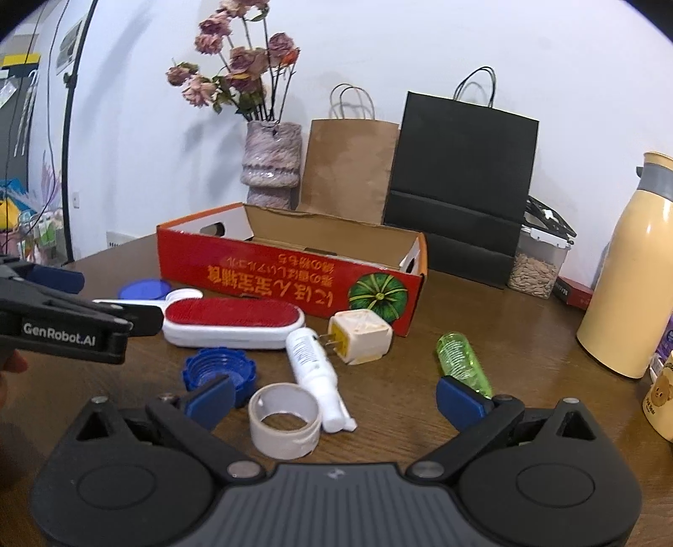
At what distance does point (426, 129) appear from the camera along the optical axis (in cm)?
48.7

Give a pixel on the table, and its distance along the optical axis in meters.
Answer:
(484, 320), 0.391 meters

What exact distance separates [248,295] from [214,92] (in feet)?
1.641

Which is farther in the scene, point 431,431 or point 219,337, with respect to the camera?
point 219,337

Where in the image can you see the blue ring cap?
(219,370)

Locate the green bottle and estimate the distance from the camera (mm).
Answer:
(463,362), 242 mm

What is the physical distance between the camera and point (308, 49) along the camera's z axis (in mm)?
573

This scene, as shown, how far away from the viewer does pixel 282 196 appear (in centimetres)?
66.2

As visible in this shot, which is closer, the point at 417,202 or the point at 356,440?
the point at 356,440

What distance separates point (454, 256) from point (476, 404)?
48.8cm

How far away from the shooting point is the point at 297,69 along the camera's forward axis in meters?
0.605

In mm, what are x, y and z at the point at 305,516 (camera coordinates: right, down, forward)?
(-5, 35, 43)

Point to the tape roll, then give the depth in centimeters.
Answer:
(284, 421), 19.9 centimeters

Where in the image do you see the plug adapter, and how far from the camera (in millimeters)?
(362,337), 260 millimeters

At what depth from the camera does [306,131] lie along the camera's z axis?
66.5cm

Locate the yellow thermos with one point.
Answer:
(627, 269)

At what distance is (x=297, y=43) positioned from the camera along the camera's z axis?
1.879 feet

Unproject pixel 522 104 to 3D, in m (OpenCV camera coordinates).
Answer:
(0.388, -0.419, 0.472)

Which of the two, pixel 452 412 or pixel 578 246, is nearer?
pixel 452 412

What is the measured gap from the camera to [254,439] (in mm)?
175

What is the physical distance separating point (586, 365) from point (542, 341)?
0.075 metres

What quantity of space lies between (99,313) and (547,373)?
0.397 meters

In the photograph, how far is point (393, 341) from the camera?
31.5 cm
